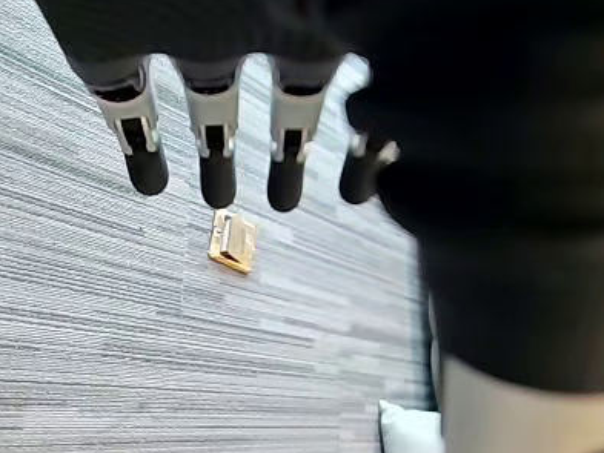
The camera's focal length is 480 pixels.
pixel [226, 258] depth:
35.1 inches.
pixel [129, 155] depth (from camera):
6.5 inches.
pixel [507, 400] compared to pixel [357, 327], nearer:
Pixel [507, 400].
